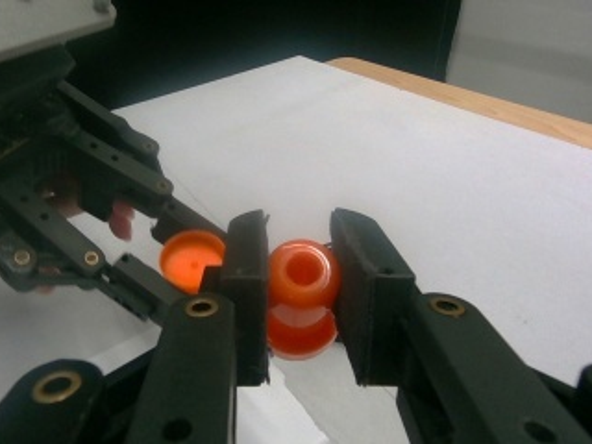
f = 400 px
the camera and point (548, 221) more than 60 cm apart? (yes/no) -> No.
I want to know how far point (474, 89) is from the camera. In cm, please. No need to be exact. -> 165 cm.
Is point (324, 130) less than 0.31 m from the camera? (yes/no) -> No.
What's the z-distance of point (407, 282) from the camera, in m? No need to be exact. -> 0.07 m.
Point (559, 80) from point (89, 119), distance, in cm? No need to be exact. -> 171 cm.
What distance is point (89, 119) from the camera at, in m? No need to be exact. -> 0.17 m.
